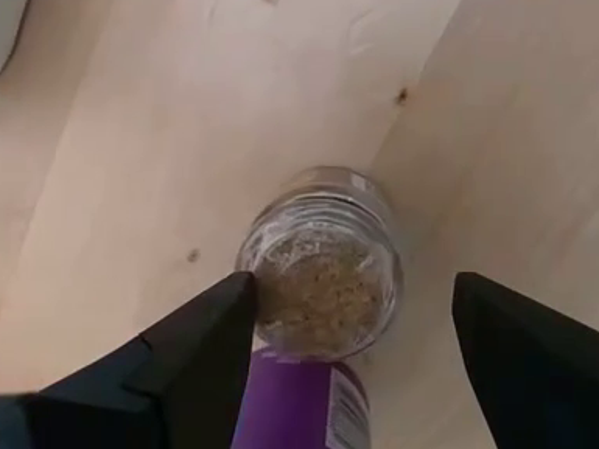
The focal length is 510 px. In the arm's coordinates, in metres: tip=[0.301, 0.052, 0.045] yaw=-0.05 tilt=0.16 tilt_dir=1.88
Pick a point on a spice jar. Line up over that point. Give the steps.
Spice jar: pixel (319, 254)
Spot straight below the gripper: (351, 301)
Gap right in the image ≈ -0.007 m
Gap up in the image ≈ 0.011 m
Image right, in the arm's axes = (cos(yaw), sin(yaw)) = (cos(-0.05), sin(-0.05)) = (0.999, -0.050)
Image up, in the arm's axes = (-sin(yaw), cos(yaw)) = (0.050, 0.999)
Move = gap right * image right + gap up * image up = -0.007 * (0.999, -0.050) + 0.011 * (0.050, 0.999) = (-0.006, 0.011) m
Goal = tip + move = (0.301, 0.052) + (-0.006, 0.011) = (0.295, 0.063) m
Length of the move = sqrt((-0.006)^2 + 0.011^2) = 0.013 m
Lined up already (within 0.02 m)? 0.013 < 0.02, so yes
